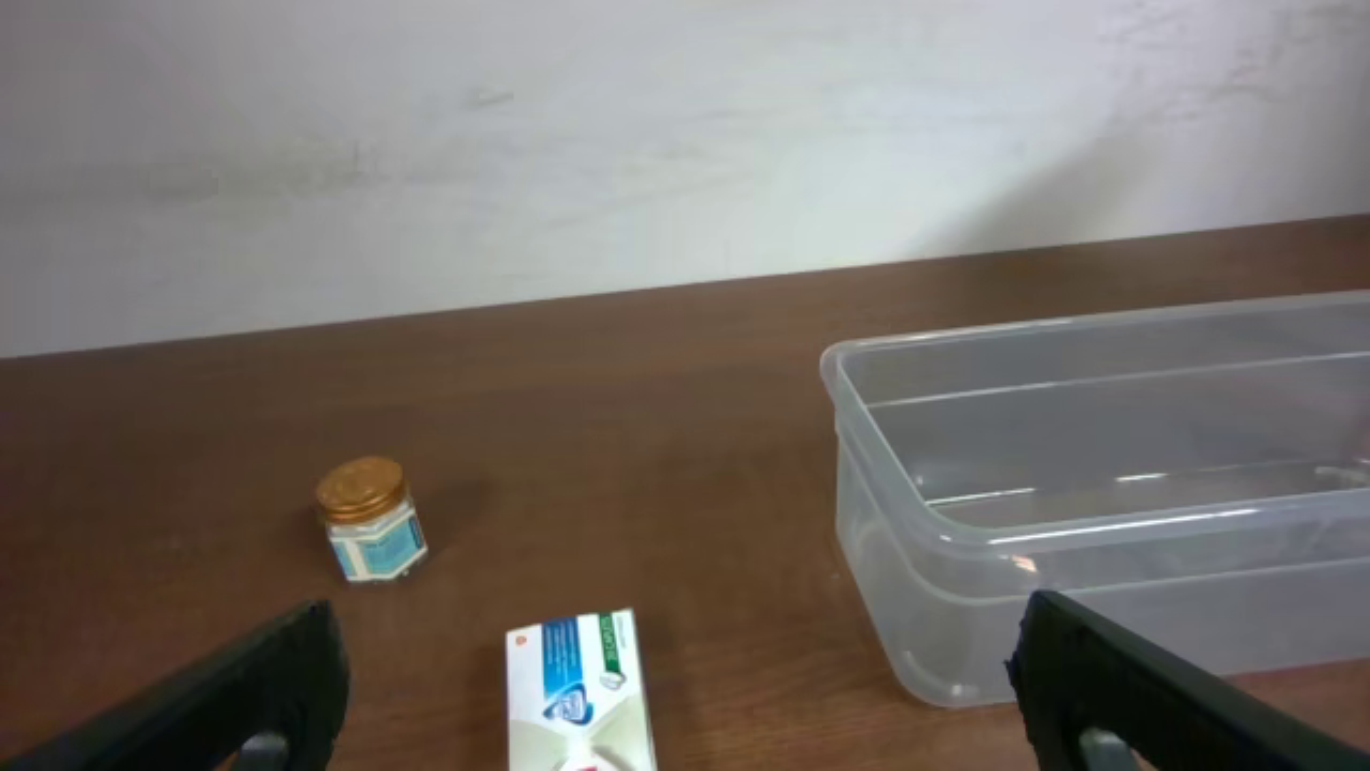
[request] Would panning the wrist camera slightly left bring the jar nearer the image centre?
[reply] yes
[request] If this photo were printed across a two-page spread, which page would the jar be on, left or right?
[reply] left
